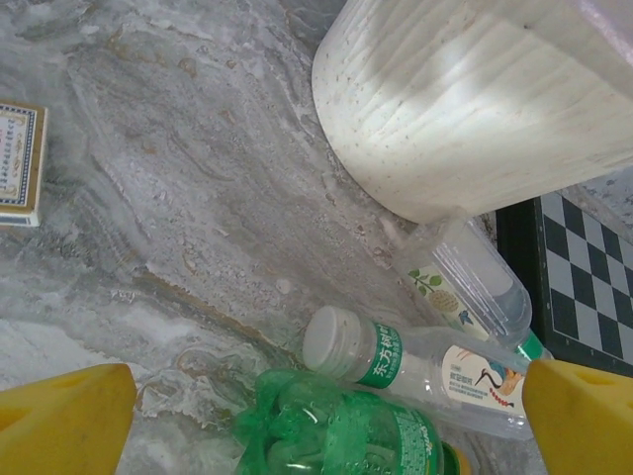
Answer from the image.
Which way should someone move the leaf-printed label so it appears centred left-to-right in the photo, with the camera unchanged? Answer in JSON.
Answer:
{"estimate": "left"}
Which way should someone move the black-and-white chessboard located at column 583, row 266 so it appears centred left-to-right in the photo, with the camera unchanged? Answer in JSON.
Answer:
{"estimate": "left"}
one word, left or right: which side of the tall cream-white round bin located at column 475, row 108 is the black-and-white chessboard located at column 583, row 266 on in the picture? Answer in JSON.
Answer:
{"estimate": "right"}
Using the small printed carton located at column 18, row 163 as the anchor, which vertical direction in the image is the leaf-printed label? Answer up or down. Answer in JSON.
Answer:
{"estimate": "down"}
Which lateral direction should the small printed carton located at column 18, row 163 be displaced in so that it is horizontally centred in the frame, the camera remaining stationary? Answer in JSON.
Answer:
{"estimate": "right"}
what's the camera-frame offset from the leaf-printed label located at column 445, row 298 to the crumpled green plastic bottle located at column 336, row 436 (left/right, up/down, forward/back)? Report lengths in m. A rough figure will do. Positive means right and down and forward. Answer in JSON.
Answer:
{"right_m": -0.08, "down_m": 0.05, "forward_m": -0.11}
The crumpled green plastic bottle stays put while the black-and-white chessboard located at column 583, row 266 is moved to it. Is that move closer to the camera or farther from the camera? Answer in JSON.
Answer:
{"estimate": "closer"}
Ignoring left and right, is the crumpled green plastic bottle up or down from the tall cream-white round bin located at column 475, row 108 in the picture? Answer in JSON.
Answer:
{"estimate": "down"}
